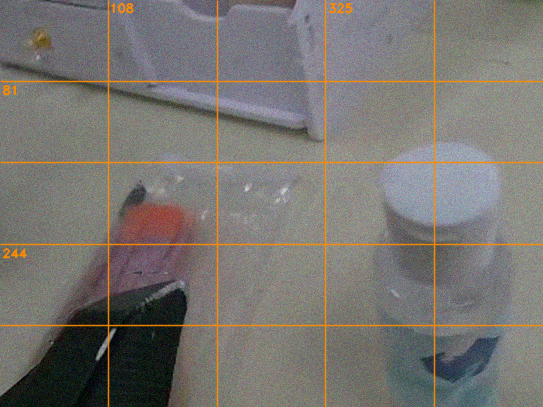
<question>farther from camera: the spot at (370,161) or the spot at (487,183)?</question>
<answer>the spot at (370,161)</answer>
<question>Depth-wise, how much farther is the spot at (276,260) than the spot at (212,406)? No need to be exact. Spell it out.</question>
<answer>forty-two millimetres</answer>
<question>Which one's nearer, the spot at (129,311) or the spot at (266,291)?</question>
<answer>the spot at (129,311)</answer>
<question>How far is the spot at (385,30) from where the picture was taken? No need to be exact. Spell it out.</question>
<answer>three hundred eleven millimetres</answer>
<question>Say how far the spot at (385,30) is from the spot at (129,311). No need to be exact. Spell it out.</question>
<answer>two hundred sixty-nine millimetres</answer>
